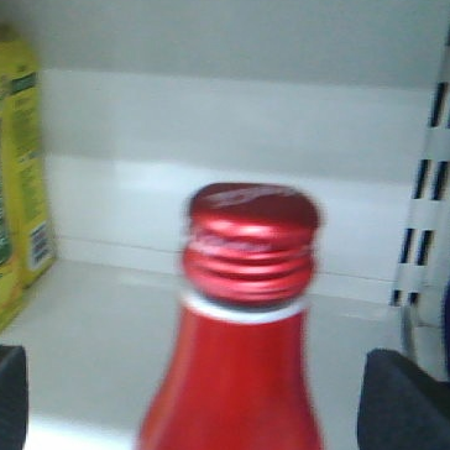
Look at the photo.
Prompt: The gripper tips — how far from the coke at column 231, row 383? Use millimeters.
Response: 8 millimeters.

